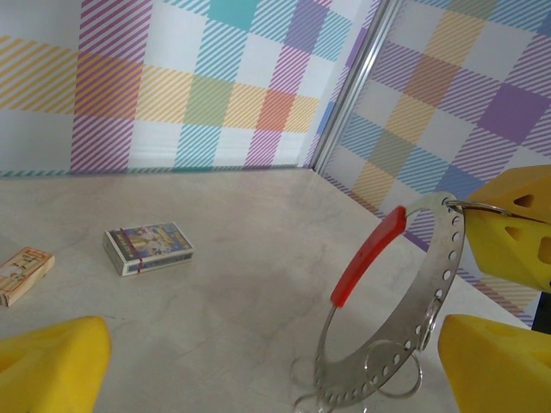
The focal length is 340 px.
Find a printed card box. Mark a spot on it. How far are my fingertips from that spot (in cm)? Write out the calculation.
Where the fingertips would meet: pixel (273, 335), depth ≈ 9.3 cm
Printed card box: pixel (148, 247), depth ≈ 38.6 cm
Forward = object depth - fingertip depth = 38.6 - 9.3 = 29.3 cm
Right of the fingertips ≈ -14.1 cm
Down from the fingertips ≈ 1.0 cm
Straight-line distance = √(forward² + right² + down²) = √(29.3² + (-14.1)² + 1.0²) = 32.5 cm
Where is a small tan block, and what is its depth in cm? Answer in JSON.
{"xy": [24, 274], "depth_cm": 30.5}
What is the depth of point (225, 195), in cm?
59.5
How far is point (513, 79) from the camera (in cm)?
62.6
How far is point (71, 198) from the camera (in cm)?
44.2
